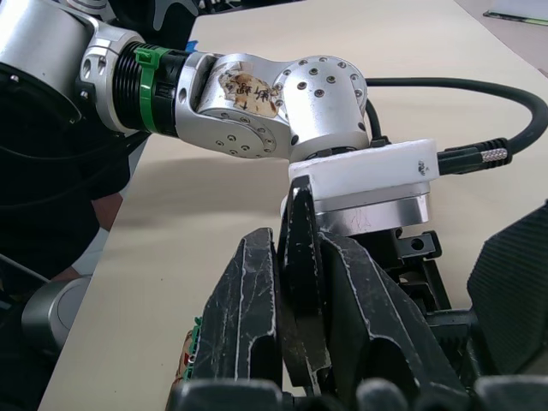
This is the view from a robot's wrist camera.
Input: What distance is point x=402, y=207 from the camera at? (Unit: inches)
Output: 4.5 inches.
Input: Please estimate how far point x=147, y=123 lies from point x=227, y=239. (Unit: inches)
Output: Estimated: 3.7 inches.
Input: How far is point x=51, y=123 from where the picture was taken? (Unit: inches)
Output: Depth: 8.7 inches.
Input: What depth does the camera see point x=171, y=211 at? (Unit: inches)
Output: 10.1 inches.
